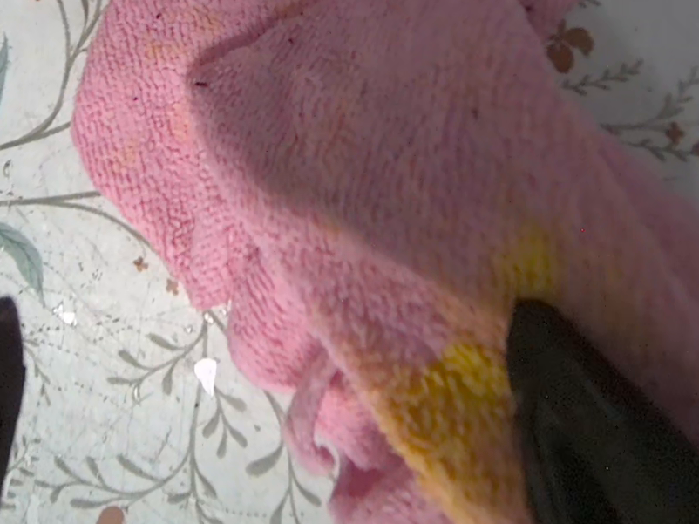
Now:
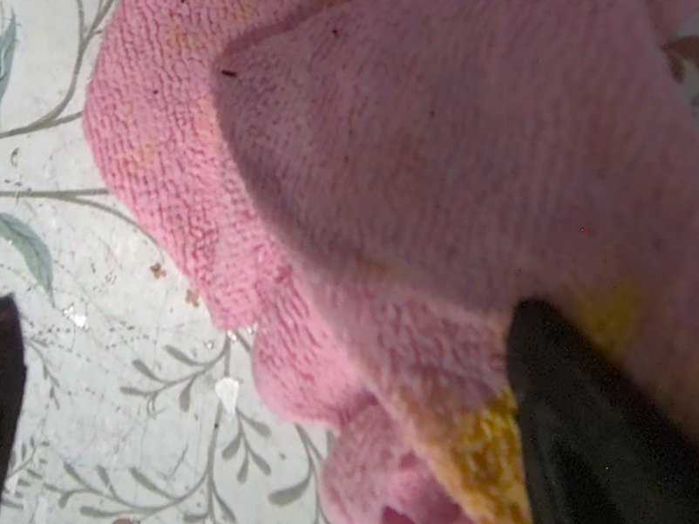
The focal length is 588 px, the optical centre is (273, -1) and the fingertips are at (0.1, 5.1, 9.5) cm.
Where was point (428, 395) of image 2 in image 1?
[371, 343]
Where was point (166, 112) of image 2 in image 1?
[145, 116]
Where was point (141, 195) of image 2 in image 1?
[125, 191]
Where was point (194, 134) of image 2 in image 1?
[171, 135]
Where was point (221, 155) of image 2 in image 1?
[195, 150]
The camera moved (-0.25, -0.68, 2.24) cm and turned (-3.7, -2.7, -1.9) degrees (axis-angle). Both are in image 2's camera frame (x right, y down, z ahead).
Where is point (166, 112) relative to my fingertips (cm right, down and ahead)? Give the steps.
Match in image 1: (145, 116)
Lens distortion: small
Without the rotation = (145, 116) rotated by (3.7, 2.7, 1.9) degrees = (172, 72)
Disparity in y = 72 - 112 = -40 px
Pixels from centre = 72 - (-1) = 73 px
Depth = (focal length · move down - pixels from centre · move ahead) / disparity = (588 · (-0.68) - 73 · 2.24) / (-40) = (-399.84 - 163.52) / (-40) = -563.36 / (-40) = 14.1 cm
Right of the camera ≈ -2.6 cm
Down from the camera ≈ 2.5 cm
From the fingertips = (right, down, depth) - fingertips = (-2.6, 2.5, 14.1) - (0.1, 5.1, 9.5) = (-2.7, -2.6, 4.6) cm
If I closed now, would that point be between the fingertips? no
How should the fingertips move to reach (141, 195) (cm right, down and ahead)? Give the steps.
Match in image 1: (125, 191)
Lens distortion: small
Without the rotation = (125, 191) rotated by (3.7, 2.7, 1.9) degrees = (151, 144)
Disparity in y = 144 - 195 = -51 px
Pixels from centre = 144 - (-1) = 145 px
Depth = (focal length · move down - pixels from centre · move ahead) / disparity = (588 · (-0.68) - 145 · 2.24) / (-51) = (-399.84 - 324.8) / (-51) = -724.64 / (-51) = 14.2 cm
Right of the camera ≈ -3.2 cm
Down from the camera ≈ 4.4 cm
From the fingertips = (right, down, depth) - fingertips = (-3.2, 4.4, 14.2) - (0.1, 5.1, 9.5) = (-3.3, -0.7, 4.7) cm
If I closed now, would that point be between the fingertips? no
